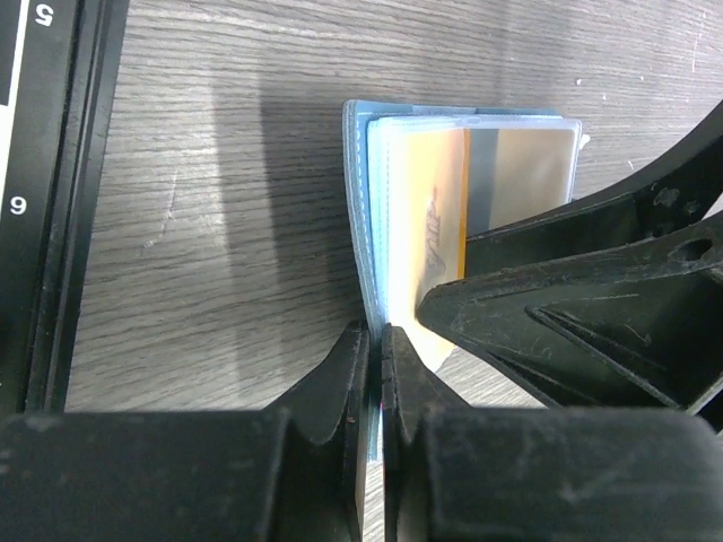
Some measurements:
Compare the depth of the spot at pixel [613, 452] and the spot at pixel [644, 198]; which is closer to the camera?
The spot at pixel [613, 452].
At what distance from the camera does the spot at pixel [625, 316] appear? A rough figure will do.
About 14 centimetres from the camera.
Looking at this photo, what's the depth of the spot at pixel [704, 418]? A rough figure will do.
Its depth is about 14 centimetres.
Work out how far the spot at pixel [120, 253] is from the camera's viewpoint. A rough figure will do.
Somewhere near 13 centimetres.
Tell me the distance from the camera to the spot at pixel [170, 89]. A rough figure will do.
I'd estimate 13 centimetres.
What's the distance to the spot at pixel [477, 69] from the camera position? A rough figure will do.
I'd say 19 centimetres.
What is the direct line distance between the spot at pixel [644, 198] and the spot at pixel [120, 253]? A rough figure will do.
Roughly 17 centimetres.
